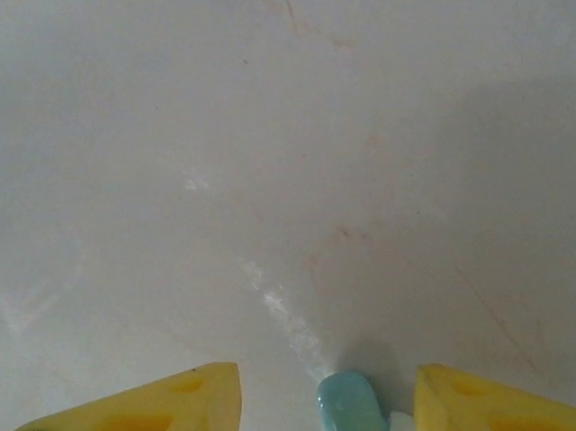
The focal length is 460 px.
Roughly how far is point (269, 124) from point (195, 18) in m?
0.032

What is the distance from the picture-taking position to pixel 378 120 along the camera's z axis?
100 millimetres

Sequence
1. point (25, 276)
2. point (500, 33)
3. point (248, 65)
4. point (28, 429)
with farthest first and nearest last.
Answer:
point (25, 276)
point (248, 65)
point (500, 33)
point (28, 429)

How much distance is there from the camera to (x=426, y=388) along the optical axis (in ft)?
0.266

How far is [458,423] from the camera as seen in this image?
0.213ft

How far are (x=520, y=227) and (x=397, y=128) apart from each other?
33 mm

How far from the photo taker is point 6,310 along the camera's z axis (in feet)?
0.528

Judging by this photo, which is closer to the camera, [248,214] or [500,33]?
[500,33]

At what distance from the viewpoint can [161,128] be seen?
12.4 cm

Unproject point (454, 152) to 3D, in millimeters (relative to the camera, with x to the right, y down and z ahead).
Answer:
(35, -13, 95)

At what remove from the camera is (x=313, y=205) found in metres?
0.110

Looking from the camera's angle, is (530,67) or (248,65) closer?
(530,67)

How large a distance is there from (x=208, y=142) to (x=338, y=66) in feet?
0.126

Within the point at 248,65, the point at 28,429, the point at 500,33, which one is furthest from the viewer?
the point at 248,65

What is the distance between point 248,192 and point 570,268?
0.074 metres

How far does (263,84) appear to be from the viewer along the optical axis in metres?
0.110

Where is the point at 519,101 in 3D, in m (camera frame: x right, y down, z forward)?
(0.046, -0.023, 0.088)

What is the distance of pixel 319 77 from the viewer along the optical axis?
10.4cm

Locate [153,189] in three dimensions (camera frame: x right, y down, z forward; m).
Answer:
(-0.036, -0.007, 0.128)

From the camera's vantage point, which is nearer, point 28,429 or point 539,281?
point 28,429

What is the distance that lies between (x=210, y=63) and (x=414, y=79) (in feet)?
0.164

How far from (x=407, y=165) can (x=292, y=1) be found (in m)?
0.045

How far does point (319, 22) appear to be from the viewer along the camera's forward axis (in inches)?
4.02
